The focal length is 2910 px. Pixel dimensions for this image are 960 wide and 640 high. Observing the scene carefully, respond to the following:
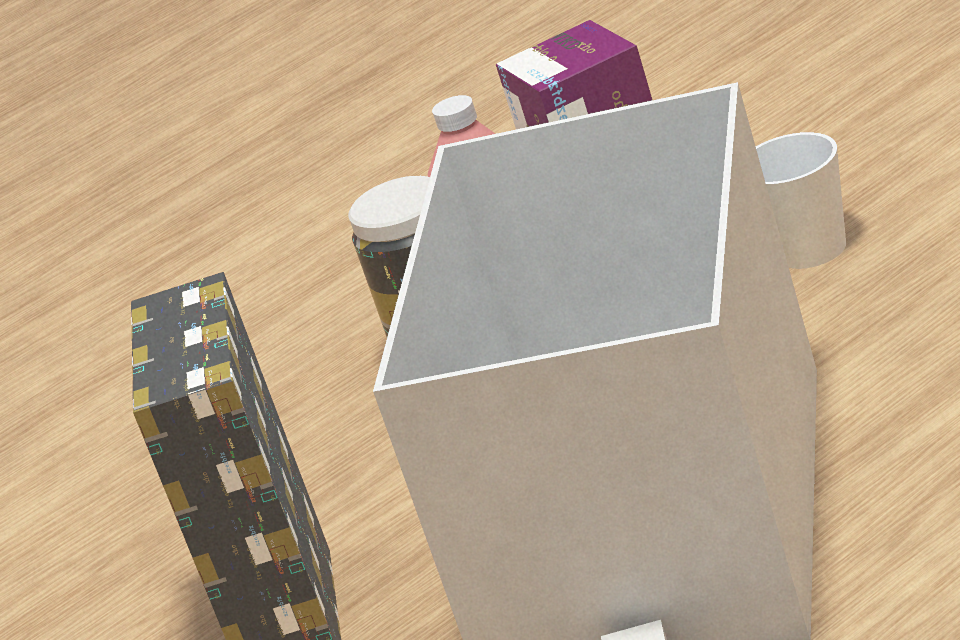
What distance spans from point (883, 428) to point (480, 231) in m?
0.293

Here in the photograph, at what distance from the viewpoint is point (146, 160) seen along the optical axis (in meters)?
2.579

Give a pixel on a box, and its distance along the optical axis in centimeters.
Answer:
[229,466], 172.7 centimeters

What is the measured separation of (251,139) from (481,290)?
683 mm

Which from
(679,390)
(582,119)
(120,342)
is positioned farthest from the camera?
(120,342)

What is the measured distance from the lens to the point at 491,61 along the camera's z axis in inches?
100.27

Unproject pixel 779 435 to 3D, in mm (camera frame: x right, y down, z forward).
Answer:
(178, 69, 1731)

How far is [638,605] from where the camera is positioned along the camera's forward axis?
5.560 ft

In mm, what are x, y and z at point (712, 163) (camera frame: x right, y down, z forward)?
(150, -101, 1874)

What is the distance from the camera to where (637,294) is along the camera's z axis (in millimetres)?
1930

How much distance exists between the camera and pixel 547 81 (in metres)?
1.983

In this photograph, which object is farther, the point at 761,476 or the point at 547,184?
the point at 547,184

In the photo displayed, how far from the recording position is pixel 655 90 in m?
2.399

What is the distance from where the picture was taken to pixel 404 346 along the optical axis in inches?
67.10

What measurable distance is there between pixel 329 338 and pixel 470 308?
0.333 meters

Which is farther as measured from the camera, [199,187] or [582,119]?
[199,187]

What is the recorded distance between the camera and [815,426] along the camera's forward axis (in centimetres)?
189.1

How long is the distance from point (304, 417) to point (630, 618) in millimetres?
463
